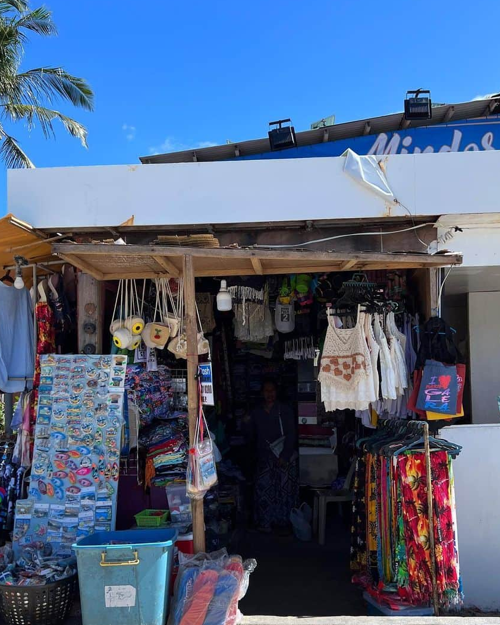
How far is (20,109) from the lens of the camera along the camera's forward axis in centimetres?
1535

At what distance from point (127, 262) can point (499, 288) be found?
462 cm

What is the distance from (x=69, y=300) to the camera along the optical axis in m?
6.27

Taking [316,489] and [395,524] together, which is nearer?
[395,524]

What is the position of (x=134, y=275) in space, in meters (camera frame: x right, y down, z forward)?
(-1.09, -0.34, 5.64)

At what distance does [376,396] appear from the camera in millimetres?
5224

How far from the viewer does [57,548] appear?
5046mm

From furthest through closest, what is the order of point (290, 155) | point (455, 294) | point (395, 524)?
1. point (290, 155)
2. point (455, 294)
3. point (395, 524)

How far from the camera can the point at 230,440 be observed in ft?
28.0

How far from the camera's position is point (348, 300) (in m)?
5.49

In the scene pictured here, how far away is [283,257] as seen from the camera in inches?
184

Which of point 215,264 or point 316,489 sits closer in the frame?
point 215,264

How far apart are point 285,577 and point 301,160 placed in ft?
14.0

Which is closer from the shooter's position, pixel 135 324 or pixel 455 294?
pixel 135 324

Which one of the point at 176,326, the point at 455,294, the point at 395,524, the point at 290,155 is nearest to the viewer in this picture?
the point at 395,524

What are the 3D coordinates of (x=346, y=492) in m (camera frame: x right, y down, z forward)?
(1.27, 2.37, 7.71)

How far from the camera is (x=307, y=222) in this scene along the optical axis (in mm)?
5752

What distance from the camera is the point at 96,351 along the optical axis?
19.1 ft

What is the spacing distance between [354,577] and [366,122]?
27.2 feet

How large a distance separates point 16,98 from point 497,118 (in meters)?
11.4

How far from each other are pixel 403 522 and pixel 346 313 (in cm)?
188

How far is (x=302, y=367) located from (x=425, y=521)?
13.1ft

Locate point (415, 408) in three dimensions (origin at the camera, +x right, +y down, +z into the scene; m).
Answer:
(1.45, 0.84, 5.19)
